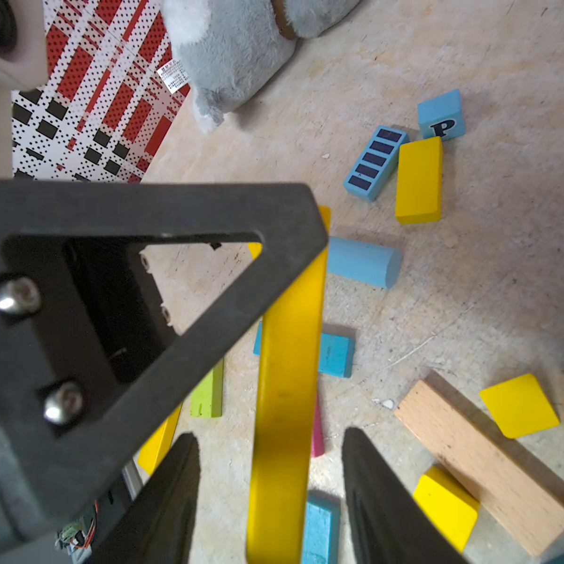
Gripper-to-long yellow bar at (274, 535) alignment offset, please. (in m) right by 0.002m, then down by 0.004m
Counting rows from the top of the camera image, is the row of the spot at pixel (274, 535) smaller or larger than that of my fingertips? larger
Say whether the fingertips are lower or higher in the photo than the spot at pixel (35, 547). higher
